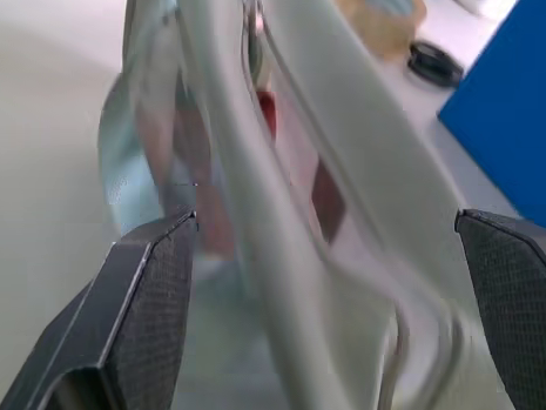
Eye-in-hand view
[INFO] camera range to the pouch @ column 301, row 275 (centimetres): 10.6
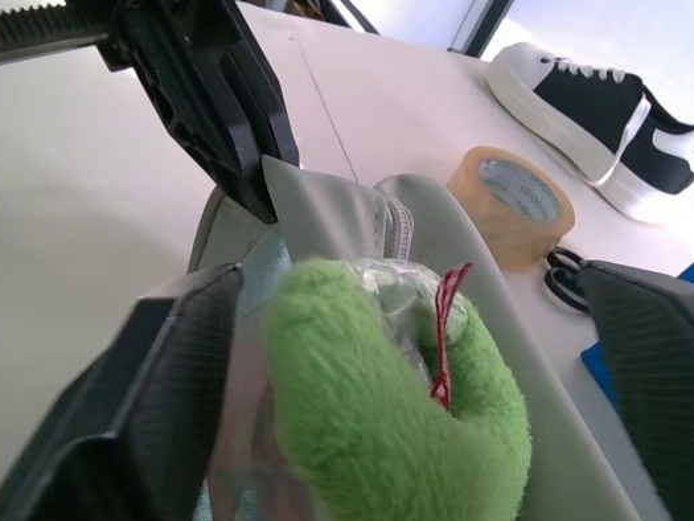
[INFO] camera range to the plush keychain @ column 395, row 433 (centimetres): 7.5
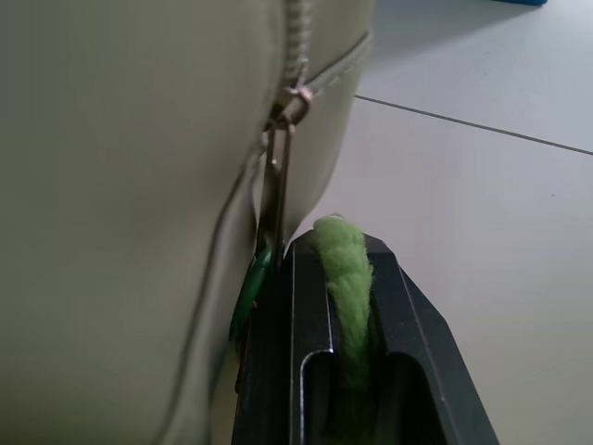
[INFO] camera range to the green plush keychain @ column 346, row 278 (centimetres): 6.5
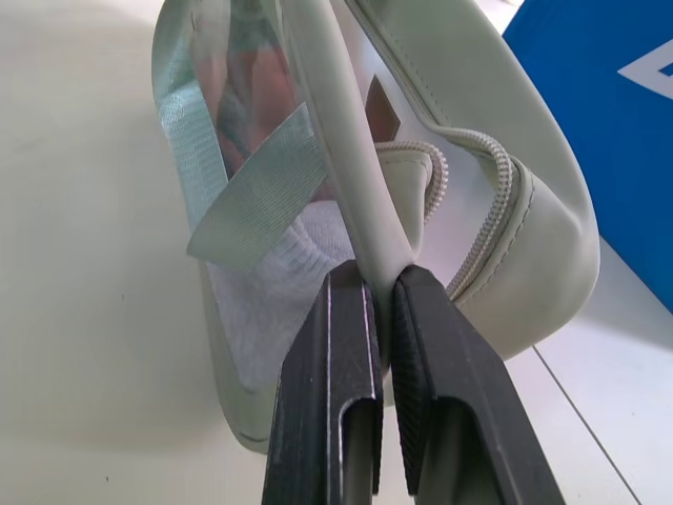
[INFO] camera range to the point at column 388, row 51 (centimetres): 12.9
